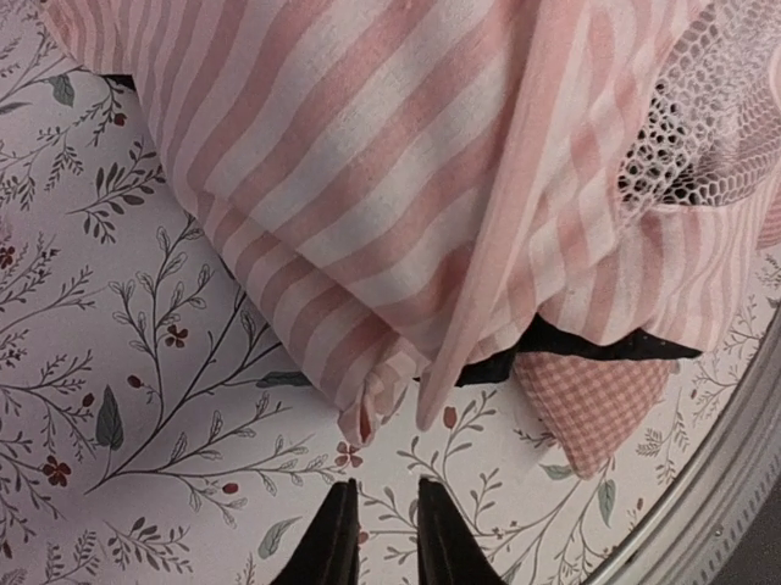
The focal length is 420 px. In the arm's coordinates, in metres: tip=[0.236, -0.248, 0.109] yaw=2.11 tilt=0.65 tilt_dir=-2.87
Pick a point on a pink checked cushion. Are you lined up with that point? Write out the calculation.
Pink checked cushion: pixel (592, 405)
Spot straight below the gripper: (346, 431)
Offset right in the picture ~ 0.110 m
Offset up in the picture ~ 0.010 m
Picture right, in the arm's axes = (cos(yaw), sin(yaw)) = (cos(2.11), sin(2.11)) = (-0.513, 0.858)
Picture up, in the arm's axes = (-sin(yaw), cos(yaw)) = (-0.858, -0.513)
Move = offset right * picture right + offset up * picture up = 0.110 * (-0.513, 0.858) + 0.010 * (-0.858, -0.513) = (-0.065, 0.089) m
Goal = tip + move = (0.236, -0.248) + (-0.065, 0.089) = (0.171, -0.159) m
Distance to move = sqrt((-0.065)**2 + 0.089**2) = 0.110 m
Lined up (within 0.02 m)? 0.110 >= 0.02, so no
